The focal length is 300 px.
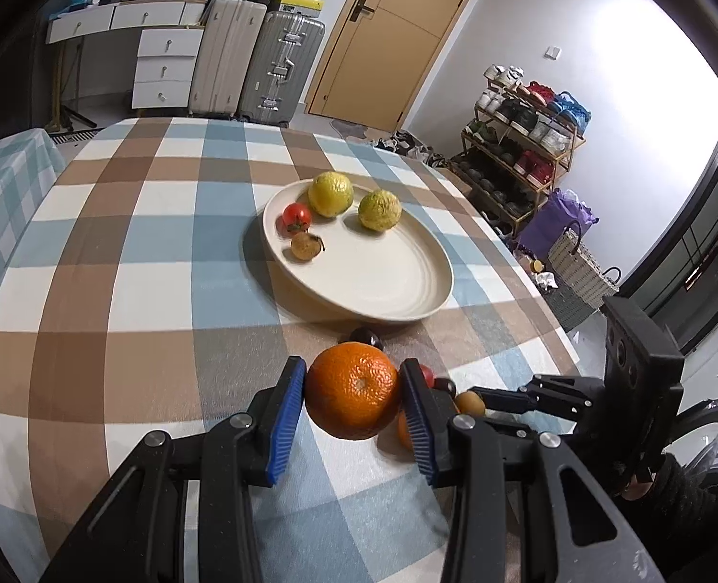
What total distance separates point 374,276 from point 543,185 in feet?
5.950

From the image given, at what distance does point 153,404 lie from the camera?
158mm

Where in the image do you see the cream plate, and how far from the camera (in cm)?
[399,295], 32.8 cm

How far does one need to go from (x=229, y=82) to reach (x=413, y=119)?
90.10 inches

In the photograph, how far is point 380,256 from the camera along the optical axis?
361mm

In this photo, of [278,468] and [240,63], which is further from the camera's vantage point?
[240,63]

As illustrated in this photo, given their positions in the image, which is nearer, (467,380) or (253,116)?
(467,380)

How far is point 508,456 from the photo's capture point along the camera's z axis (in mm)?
63

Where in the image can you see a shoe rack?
(523, 132)

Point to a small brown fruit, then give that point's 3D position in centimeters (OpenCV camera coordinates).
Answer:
[305,247], at (-5.3, -4.4, 28.9)

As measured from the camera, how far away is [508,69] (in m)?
1.527

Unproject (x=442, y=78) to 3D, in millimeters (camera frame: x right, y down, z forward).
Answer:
(934, -2333, 2536)

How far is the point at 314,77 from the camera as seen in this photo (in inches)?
87.32

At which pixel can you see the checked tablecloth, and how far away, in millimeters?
[121,276], 203 millimeters

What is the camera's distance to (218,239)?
0.281 metres

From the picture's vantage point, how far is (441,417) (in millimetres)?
79

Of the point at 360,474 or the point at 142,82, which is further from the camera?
the point at 142,82

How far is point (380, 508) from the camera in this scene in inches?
6.84

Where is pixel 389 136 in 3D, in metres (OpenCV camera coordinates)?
(0.342, -1.716, 2.943)

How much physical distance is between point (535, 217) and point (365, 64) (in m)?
2.151

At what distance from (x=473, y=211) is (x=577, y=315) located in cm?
106.5

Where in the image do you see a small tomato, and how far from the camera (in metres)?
(297,216), 0.306 metres
